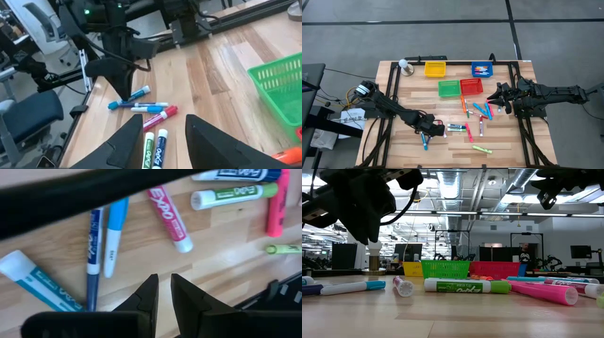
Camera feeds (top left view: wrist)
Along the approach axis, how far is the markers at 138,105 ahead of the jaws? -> about 38.9 cm
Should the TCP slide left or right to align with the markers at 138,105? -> left
